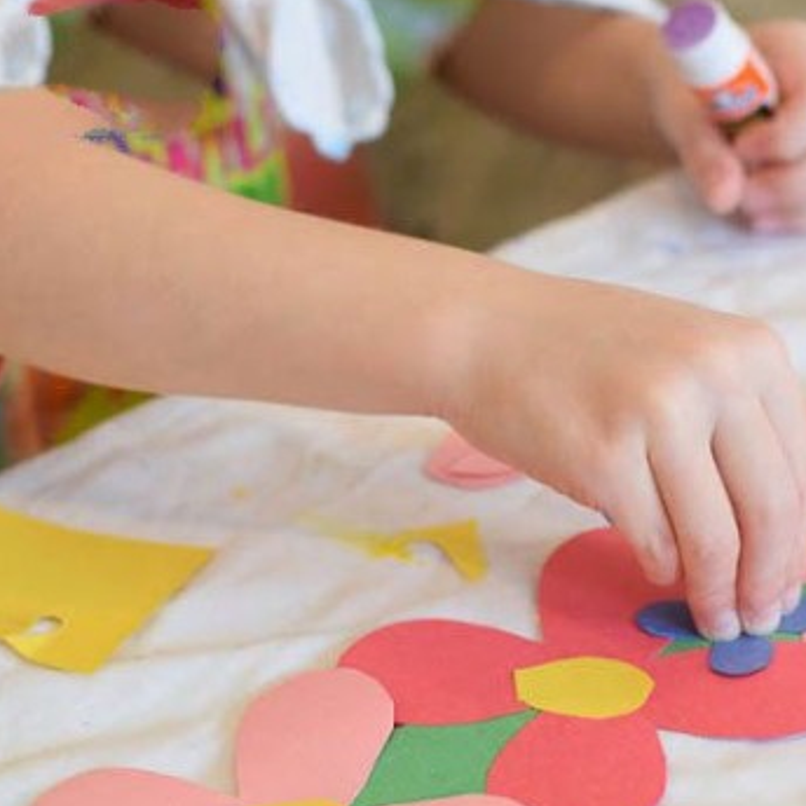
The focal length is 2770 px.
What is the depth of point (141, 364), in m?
0.73
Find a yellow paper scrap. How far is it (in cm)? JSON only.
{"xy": [55, 584], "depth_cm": 73.9}
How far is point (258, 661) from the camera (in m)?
0.70
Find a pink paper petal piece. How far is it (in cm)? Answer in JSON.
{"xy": [757, 694], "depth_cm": 66.6}
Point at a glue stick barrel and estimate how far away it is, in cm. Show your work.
Position in the image: (720, 64)
Edges: (678, 5), (757, 118)
Span in pixels = √((757 - 678)² + (118 - 5)²) = 138 px
Actual span ≈ 4.3 cm
Depth = focal length · actual span / span in pixels = 2770 · 4.3 / 138 = 86.3 cm
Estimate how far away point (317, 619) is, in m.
0.71
